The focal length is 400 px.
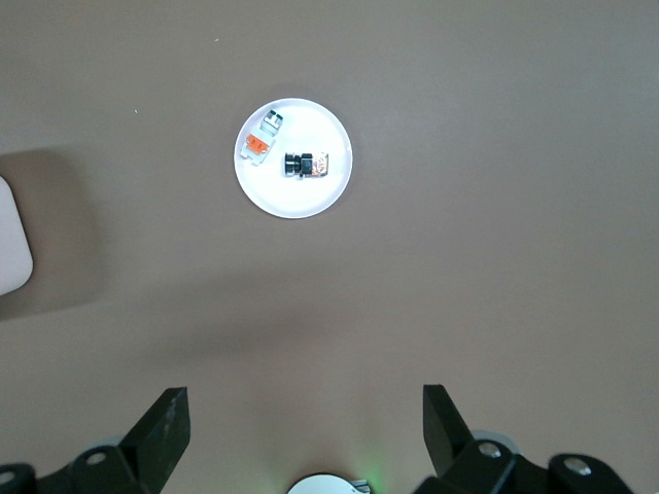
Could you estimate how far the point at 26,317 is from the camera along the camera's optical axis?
657 millimetres

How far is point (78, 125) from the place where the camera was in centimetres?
61.8

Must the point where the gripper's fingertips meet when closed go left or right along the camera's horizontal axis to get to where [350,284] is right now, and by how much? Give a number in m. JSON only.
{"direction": "right", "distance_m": 0.042}

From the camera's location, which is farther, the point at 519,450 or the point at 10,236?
the point at 519,450

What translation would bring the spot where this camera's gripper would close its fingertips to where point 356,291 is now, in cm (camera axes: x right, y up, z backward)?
(5.3, -1.3, -50.8)

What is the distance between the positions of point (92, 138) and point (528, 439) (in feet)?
2.99

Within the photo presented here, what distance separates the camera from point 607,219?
2.200 feet

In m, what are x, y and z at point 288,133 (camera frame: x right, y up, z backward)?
(-0.068, 0.183, -0.630)

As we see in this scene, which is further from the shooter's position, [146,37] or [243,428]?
[243,428]

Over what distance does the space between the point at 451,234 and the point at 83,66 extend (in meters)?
0.64

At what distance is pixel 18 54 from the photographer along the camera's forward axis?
1.971 ft

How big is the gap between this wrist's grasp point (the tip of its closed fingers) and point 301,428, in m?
0.60

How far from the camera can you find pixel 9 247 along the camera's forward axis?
0.59m

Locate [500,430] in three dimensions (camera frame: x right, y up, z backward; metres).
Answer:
(0.307, -0.331, -0.718)

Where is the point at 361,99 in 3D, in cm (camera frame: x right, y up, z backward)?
(4.8, 23.7, -63.0)

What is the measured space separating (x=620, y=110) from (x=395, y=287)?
0.47 m

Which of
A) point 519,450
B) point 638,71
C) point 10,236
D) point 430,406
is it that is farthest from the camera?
point 519,450

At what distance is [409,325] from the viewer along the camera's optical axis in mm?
683

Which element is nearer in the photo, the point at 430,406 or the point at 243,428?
the point at 430,406

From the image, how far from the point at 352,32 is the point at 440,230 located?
0.34 metres

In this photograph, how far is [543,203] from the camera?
0.66 metres

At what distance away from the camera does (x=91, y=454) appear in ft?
0.34

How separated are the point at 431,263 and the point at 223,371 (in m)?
0.40

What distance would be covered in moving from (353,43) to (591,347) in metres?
0.66

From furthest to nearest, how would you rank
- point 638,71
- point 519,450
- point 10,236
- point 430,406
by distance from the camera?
point 519,450, point 638,71, point 10,236, point 430,406

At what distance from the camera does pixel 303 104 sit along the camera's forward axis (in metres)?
0.62

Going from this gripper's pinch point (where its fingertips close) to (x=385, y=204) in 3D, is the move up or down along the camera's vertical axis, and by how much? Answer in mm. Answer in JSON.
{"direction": "up", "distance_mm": 132}
